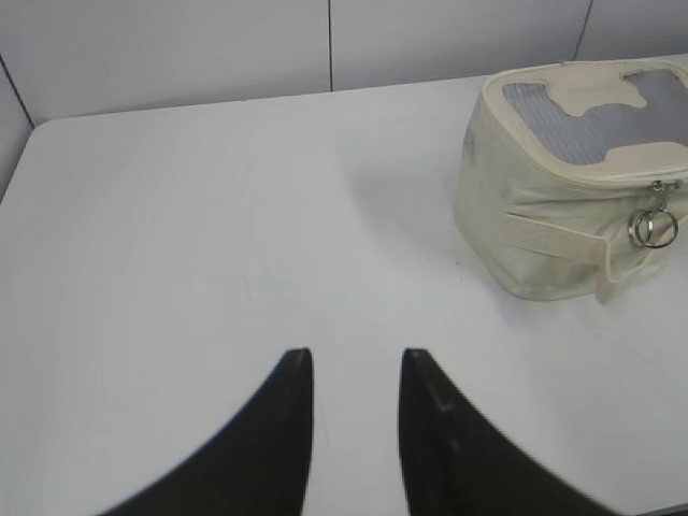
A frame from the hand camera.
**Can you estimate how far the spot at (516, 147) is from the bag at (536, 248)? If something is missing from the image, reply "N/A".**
8.8 centimetres

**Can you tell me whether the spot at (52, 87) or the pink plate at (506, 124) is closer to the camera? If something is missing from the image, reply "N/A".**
N/A

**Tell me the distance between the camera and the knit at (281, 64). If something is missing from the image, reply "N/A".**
N/A

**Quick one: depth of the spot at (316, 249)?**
50.5 centimetres

